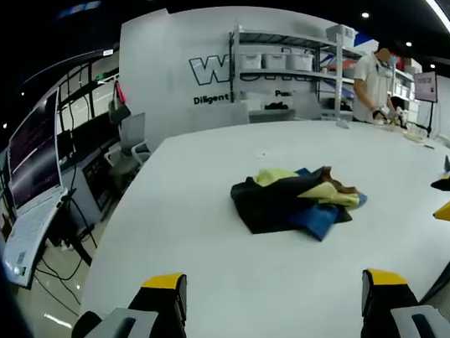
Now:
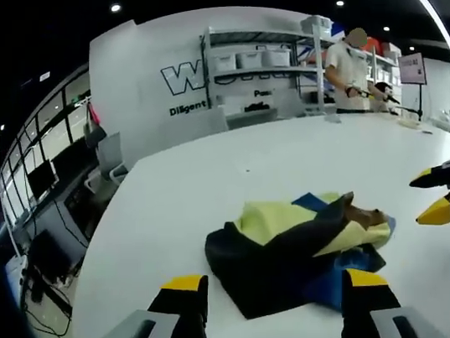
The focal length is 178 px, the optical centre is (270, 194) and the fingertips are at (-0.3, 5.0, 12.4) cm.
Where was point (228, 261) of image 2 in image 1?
[243, 193]
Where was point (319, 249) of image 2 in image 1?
[301, 192]
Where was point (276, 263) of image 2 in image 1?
[275, 197]
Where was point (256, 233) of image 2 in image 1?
[265, 182]
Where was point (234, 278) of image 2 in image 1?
[246, 205]
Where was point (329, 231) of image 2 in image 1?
[308, 183]
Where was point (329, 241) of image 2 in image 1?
[308, 189]
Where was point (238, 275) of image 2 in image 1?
[250, 203]
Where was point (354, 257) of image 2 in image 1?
[327, 207]
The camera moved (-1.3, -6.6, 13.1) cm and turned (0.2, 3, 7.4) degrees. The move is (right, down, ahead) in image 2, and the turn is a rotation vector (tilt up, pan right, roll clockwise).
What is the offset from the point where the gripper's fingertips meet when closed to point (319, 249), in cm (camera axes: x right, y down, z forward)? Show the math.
In image 1: (301, 192)
Lens distortion: small
Without the rotation = (301, 192) rotated by (-0.2, -3, -7.4) degrees = (291, 189)
Shift in y = 189 − 249 = -60 px
Pixels from centre = 189 − 194 = -5 px
Depth = (focal length × move down − pixels from centre × move ahead) / shift = (178 × (-6.6) − (-5) × 13.1) / (-60) = (-1174.8 − (-65.5)) / (-60) = -1109.3 / (-60) = 18.5 cm
Right of the camera ≈ 5.4 cm
Down from the camera ≈ 6.1 cm
Offset = (right, down, depth) − fingertips = (5.4, 6.1, 18.5) − (-0.3, 5.0, 12.4) = (5.7, 1.1, 6.1) cm
Would the fingertips close on that exact spot? no
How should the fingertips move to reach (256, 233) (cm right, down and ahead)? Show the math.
In image 1: (265, 182)
Lens distortion: small
Without the rotation = (265, 182) rotated by (-0.2, -3, -7.4) degrees = (254, 184)
Shift in y = 184 − 233 = -49 px
Pixels from centre = 184 − 194 = -10 px
Depth = (focal length × move down − pixels from centre × move ahead) / shift = (178 × (-6.6) − (-10) × 13.1) / (-49) = (-1174.8 − (-131)) / (-49) = -1043.8 / (-49) = 21.3 cm
Right of the camera = (x − centre x) × depth / focal length = (256 − 270) × 21.3 / 178 = -1.7 cm
Down from the camera = (y − centre y) × depth / focal length = (233 − 194) × 21.3 / 178 = 4.7 cm
Offset = (right, down, depth) − fingertips = (-1.7, 4.7, 21.3) − (-0.3, 5.0, 12.4) = (-1.4, -0.3, 8.9) cm
Would the fingertips close on that exact spot? no
